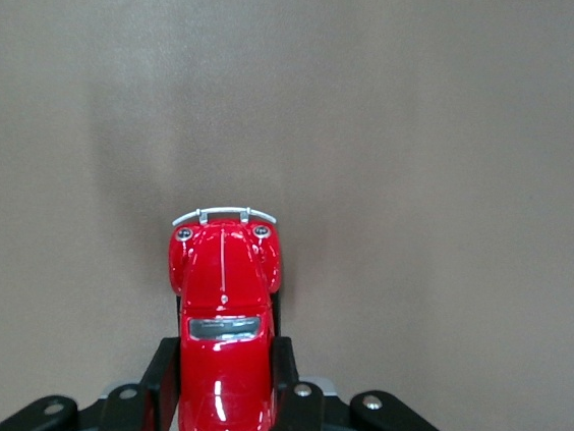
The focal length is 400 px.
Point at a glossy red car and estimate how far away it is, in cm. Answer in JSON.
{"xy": [224, 259], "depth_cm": 13.9}
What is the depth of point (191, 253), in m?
0.142
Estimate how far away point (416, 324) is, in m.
0.173
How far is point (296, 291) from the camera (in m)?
0.168
